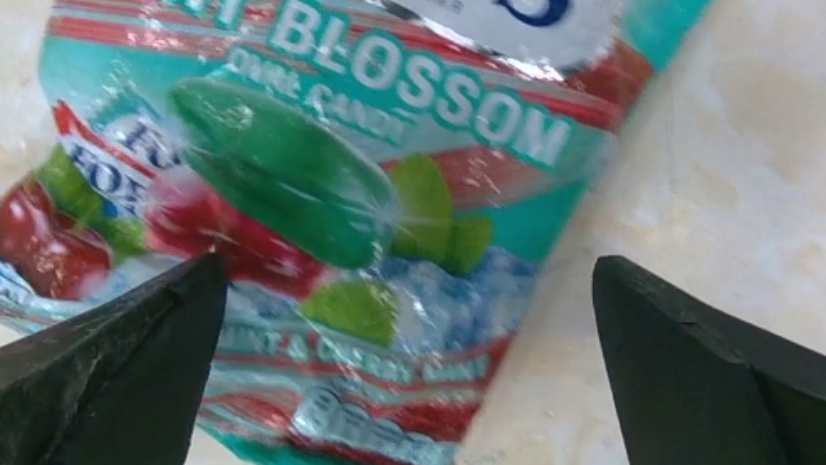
Prompt: Which side, left or right, should the arm veer to avoid clipping the teal snack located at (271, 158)?
Response: right

Prompt: If this image were displayed normally, would the teal snack show up on the left or right half?
Response: left

